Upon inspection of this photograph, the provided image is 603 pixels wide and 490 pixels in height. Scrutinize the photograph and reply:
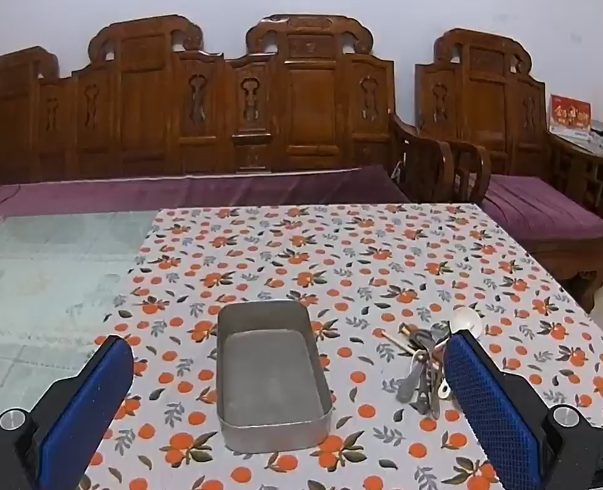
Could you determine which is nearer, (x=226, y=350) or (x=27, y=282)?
(x=226, y=350)

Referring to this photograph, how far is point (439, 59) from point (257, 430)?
162.7 cm

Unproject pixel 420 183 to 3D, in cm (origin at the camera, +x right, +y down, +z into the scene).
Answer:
(38.9, -19.9, 121.4)

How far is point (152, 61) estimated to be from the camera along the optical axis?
4.578 feet

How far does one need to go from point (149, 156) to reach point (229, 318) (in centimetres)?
119.6

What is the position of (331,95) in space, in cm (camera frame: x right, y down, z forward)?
(12.3, -60.5, 149.2)

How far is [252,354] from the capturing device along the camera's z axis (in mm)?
513

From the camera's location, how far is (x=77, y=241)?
30.97 inches

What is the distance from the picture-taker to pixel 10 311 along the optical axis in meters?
0.553

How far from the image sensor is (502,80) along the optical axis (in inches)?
58.81

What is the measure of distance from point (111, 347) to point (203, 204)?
119.4 centimetres

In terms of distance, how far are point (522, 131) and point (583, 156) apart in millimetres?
352

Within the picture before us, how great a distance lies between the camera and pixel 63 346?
50.1cm

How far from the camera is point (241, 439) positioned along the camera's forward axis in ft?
1.184

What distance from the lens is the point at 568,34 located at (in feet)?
4.628

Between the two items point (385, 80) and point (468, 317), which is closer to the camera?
point (468, 317)

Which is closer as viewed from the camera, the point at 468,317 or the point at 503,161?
the point at 468,317
